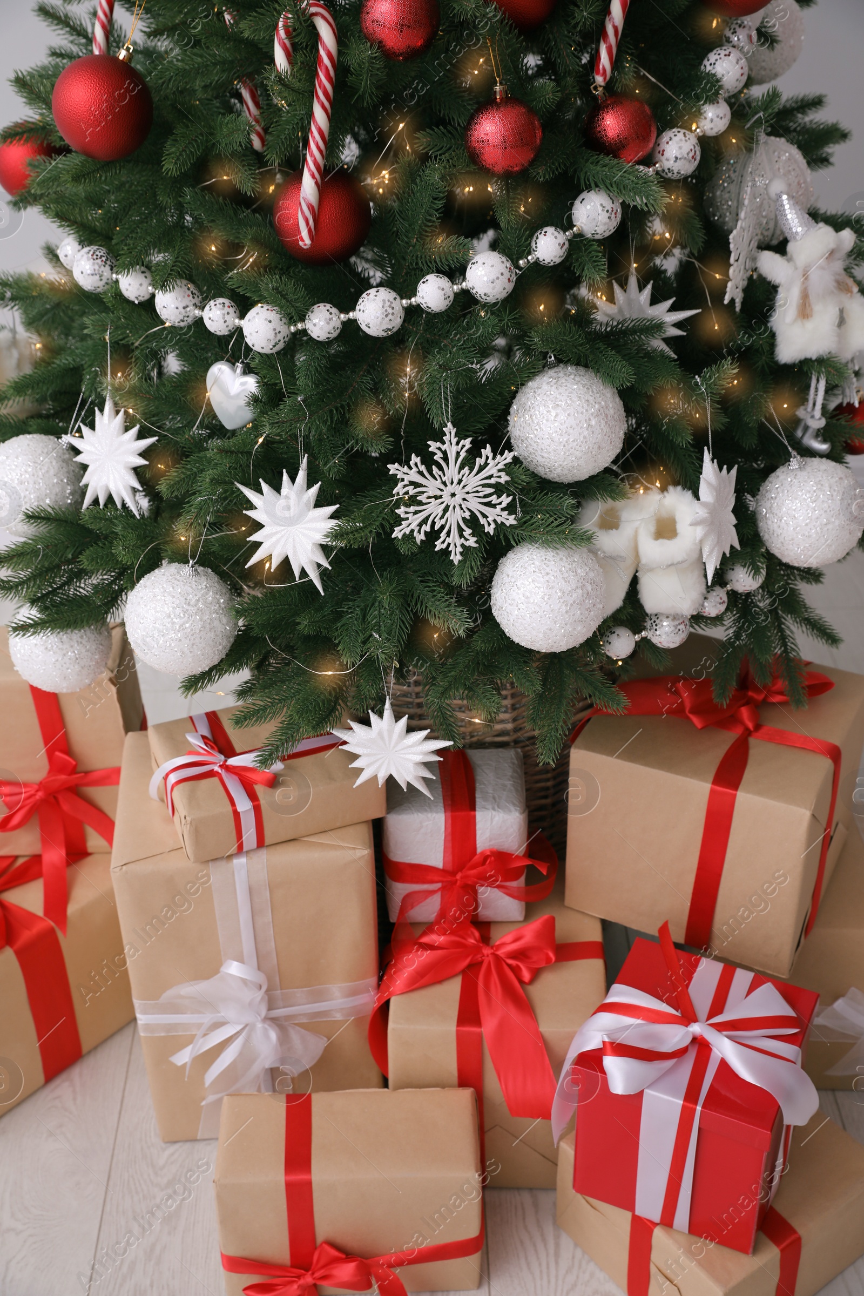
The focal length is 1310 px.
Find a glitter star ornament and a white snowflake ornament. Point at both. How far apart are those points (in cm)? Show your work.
Glitter star ornament: at (291, 525), depth ~ 102.8 cm
White snowflake ornament: at (452, 494), depth ~ 105.0 cm
Gap in the image plane ~ 13.0 cm
Depth gap = 105.0 - 102.8 = 2.2 cm
Total distance = sqrt(gap in the image plane**2 + depth gap**2) = sqrt(13.0**2 + 2.2**2) = 13.2 cm
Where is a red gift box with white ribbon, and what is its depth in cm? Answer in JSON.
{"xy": [687, 1090], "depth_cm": 102.4}
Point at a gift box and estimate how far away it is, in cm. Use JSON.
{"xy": [244, 959], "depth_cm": 119.6}
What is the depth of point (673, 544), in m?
1.084
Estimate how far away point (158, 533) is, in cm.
112.6
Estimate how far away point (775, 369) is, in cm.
116.4
